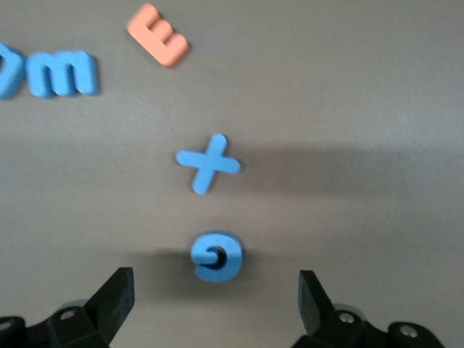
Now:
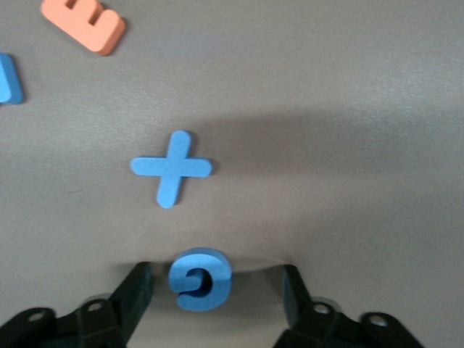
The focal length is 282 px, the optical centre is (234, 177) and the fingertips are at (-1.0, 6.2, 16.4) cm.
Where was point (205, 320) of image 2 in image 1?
[216, 290]
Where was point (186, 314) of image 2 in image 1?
[201, 282]
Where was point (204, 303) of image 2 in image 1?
[217, 275]
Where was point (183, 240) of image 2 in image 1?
[207, 222]
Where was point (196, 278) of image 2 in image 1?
[214, 254]
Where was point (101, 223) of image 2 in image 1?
[141, 200]
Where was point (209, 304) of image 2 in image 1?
[221, 276]
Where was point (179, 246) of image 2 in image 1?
[203, 227]
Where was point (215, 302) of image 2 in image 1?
[227, 276]
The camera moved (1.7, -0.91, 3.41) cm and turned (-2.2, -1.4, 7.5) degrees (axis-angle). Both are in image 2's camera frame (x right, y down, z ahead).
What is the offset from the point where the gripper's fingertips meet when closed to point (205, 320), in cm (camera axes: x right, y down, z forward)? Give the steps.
In image 1: (216, 290)
Lens distortion: small
Corrected for the turn = (216, 290) rotated by (2.2, 1.4, -7.5) degrees = (237, 278)
Parallax in y = 278 - 320 = -42 px
Pixels from centre = 278 - 177 = 101 px
Depth = (focal length * move down - pixels from centre * move ahead) / parallax = (282 * (-0.91) - 101 * 3.41) / (-42) = (-256.62 - 344.41) / (-42) = -601.03 / (-42) = 14.3 cm
Right of the camera: about -1.5 cm
Down from the camera: about 7.4 cm
Offset = (right, down, depth) - fingertips = (-1.5, 7.4, 14.3) - (-1.0, 6.2, 16.4) = (-0.5, 1.2, -2.1) cm
Between the fingers? yes
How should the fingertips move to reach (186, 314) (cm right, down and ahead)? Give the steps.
In image 1: (201, 282)
Lens distortion: small
Corrected for the turn = (201, 282) rotated by (2.2, 1.4, -7.5) degrees = (221, 273)
Parallax in y = 273 - 314 = -41 px
Pixels from centre = 273 - 177 = 96 px
Depth = (focal length * move down - pixels from centre * move ahead) / parallax = (282 * (-0.91) - 96 * 3.41) / (-41) = (-256.62 - 327.36) / (-41) = -583.98 / (-41) = 14.2 cm
Right of the camera = (x - centre x) * depth / focal length = (186 - 234) * 14.2 / 282 = -2.4 cm
Down from the camera = (y - centre y) * depth / focal length = (314 - 177) * 14.2 / 282 = 6.9 cm
Offset = (right, down, depth) - fingertips = (-2.4, 6.9, 14.2) - (-1.0, 6.2, 16.4) = (-1.4, 0.7, -2.2) cm
Between the fingers? yes
